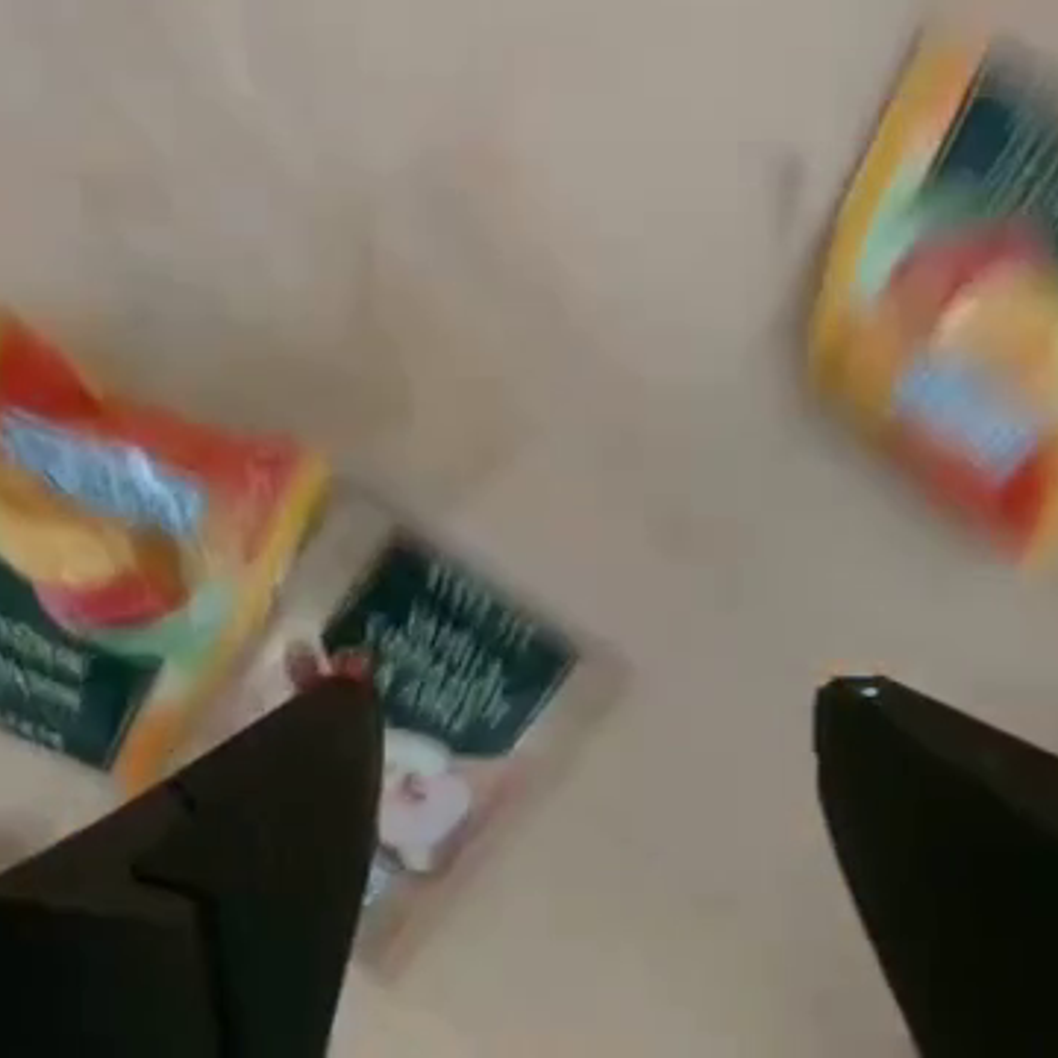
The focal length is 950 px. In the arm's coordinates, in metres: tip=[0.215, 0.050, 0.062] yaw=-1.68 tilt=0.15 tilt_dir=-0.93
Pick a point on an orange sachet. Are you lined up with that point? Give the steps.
Orange sachet: at (66, 559)
Where the gripper would land: (524, 529)
Offset right in the picture ≈ -0.082 m
Offset up in the picture ≈ -0.002 m
Picture right, in the arm's axes = (cos(yaw), sin(yaw)) = (cos(-1.68), sin(-1.68)) = (-0.109, -0.994)
Picture up, in the arm's axes = (-sin(yaw), cos(yaw)) = (0.994, -0.109)
Move = offset right × picture right + offset up × picture up = -0.082 × (-0.109, -0.994) + (-0.002) × (0.994, -0.109) = (0.007, 0.082) m
Target = tip + move = (0.215, 0.050) + (0.007, 0.082) = (0.222, 0.132) m
Length of the move = √(0.007² + 0.082²) = 0.082 m
Lined up (within 0.02 m)? 0.082 ≥ 0.02, so no
